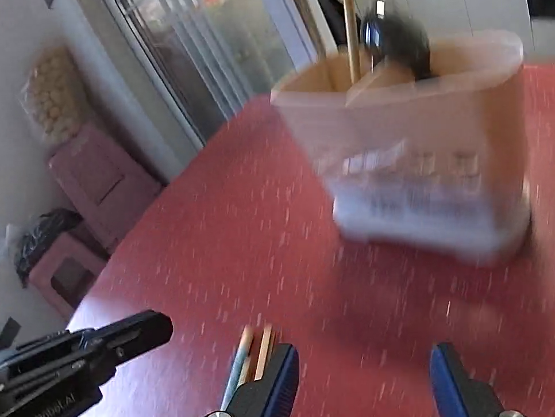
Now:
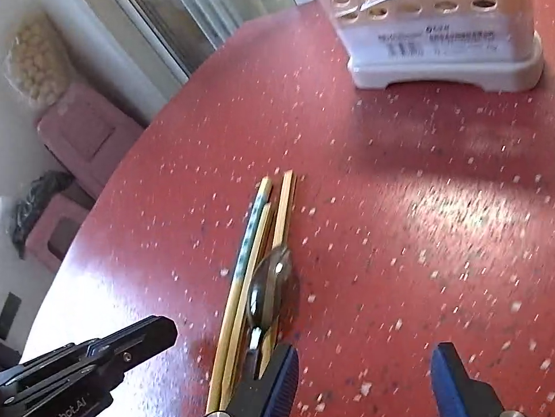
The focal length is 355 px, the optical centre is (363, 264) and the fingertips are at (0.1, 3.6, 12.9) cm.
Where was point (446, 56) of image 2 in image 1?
[426, 222]
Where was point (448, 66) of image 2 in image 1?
[427, 234]
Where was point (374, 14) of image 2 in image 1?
[354, 178]
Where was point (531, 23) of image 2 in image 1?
[518, 183]
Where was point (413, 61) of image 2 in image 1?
[393, 222]
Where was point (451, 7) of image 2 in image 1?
[432, 178]
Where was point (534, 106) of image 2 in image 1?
[509, 286]
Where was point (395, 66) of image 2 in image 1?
[375, 226]
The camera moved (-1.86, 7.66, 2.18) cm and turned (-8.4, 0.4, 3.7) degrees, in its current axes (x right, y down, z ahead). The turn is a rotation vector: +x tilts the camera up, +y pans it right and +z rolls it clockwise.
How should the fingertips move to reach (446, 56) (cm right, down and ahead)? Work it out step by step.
Same point in image 1: (426, 222)
Lens distortion: too large to triangulate
Estimated depth ~ 20.8 cm
Right of the camera ~ 5.7 cm
Down from the camera ~ -14.2 cm
From the fingertips = (right, down, depth) - fingertips = (5.7, -14.2, 20.8) - (0.1, 3.6, 12.9) = (5.6, -17.8, 7.9) cm
Is that point where the fingertips would close? no
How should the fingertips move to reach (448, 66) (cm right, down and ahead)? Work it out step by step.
Same point in image 1: (427, 234)
Lens distortion: too large to triangulate
Estimated depth ~ 21.4 cm
Right of the camera ~ 5.9 cm
Down from the camera ~ -13.7 cm
From the fingertips = (right, down, depth) - fingertips = (5.9, -13.7, 21.4) - (0.1, 3.6, 12.9) = (5.8, -17.3, 8.5) cm
Is that point where the fingertips would close? no
